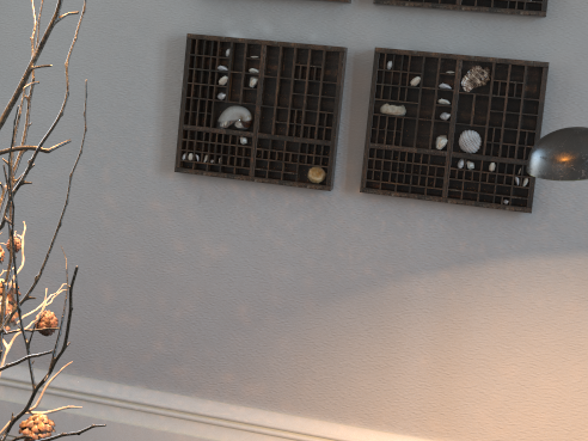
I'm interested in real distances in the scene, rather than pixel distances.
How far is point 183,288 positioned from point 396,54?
37.1 inches

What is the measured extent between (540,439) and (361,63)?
1158 millimetres

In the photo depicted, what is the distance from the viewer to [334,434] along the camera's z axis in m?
3.16

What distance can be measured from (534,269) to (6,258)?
1.59 meters

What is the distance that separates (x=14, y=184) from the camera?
1056 millimetres

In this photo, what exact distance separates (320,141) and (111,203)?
684 millimetres

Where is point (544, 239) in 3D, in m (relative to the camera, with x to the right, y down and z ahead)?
(0.69, 0.05, 3.05)

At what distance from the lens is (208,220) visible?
3193mm

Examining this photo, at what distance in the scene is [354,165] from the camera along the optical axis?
3112mm

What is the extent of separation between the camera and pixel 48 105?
3.24m

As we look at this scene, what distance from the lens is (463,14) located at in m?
3.03

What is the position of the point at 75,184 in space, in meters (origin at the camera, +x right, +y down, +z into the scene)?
(-0.68, -0.11, 3.25)

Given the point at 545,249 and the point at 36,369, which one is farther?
the point at 36,369

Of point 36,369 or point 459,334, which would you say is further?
point 36,369

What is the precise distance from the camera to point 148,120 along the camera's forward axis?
3.20 metres

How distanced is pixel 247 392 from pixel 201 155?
72cm

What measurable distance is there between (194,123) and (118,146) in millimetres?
253

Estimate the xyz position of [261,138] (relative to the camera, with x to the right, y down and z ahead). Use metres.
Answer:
(-0.10, -0.24, 3.08)

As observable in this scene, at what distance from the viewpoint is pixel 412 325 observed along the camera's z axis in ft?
10.2

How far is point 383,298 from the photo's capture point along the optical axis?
10.3 ft
